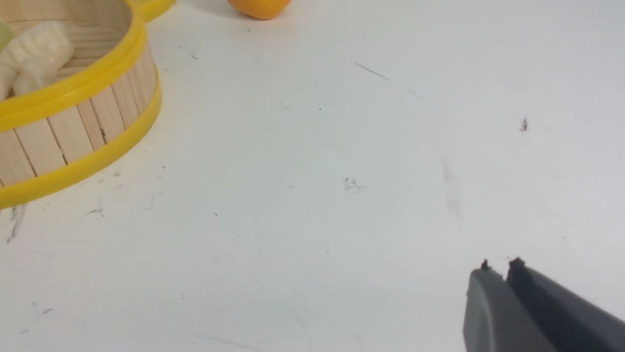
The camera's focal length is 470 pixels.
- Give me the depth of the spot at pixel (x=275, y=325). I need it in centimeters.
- 23.8 centimeters
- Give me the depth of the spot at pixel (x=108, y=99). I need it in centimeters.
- 31.0 centimeters
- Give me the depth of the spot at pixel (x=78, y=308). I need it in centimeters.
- 24.6 centimeters
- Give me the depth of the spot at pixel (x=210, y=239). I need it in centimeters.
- 28.0 centimeters
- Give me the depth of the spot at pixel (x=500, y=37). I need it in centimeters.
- 47.5 centimeters
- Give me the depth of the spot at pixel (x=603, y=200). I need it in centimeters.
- 30.6 centimeters
